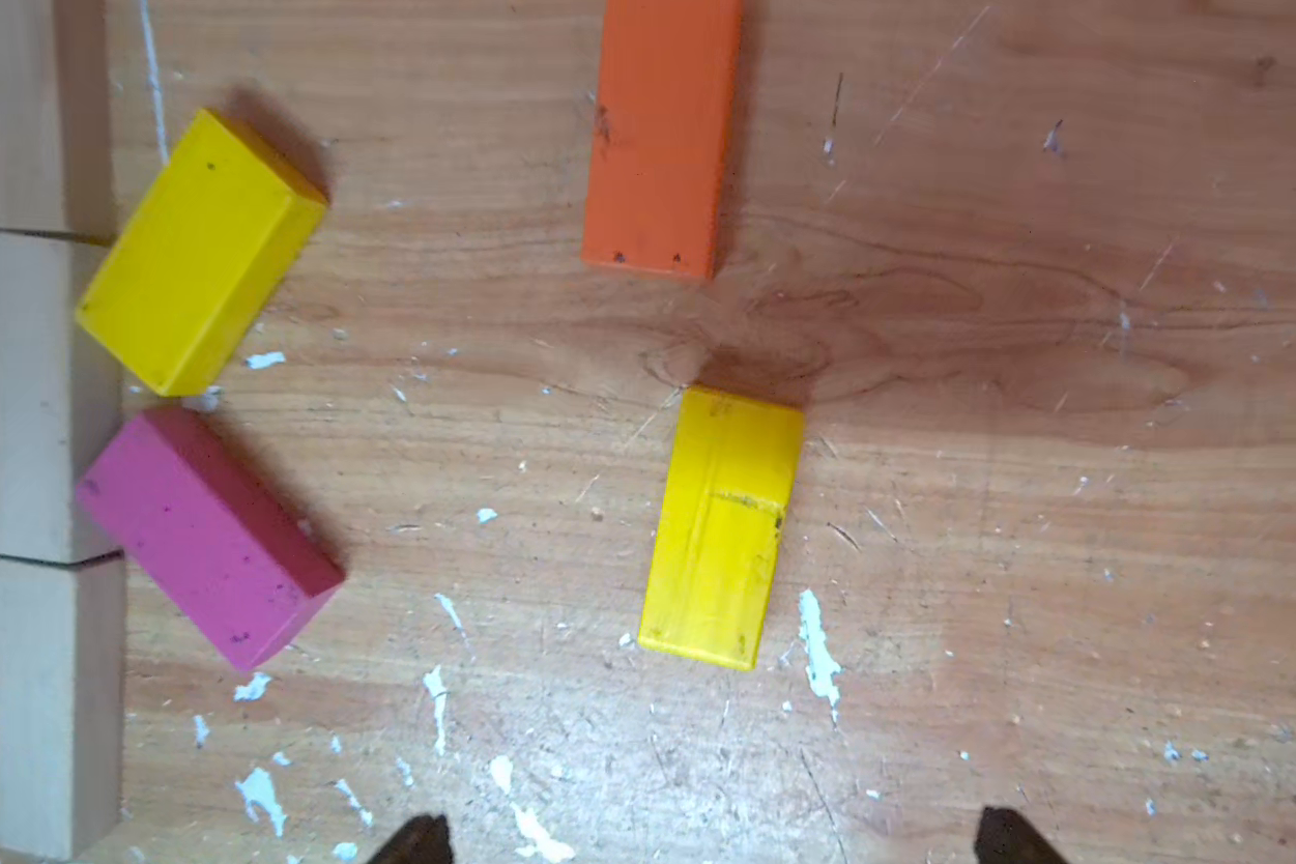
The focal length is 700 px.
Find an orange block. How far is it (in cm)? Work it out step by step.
Location: (662, 117)
Endpoints: (596, 112), (732, 126)
Size in the image = √((732 − 596)² + (126 − 112)²) = 137 px
Physical size ≈ 3.0 cm
Depth = focal length × physical size ÷ size in the image = 700 × 3.0 ÷ 137 = 15.3 cm
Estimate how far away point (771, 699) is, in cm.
18.2
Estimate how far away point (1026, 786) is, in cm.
18.0
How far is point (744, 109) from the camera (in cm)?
16.6
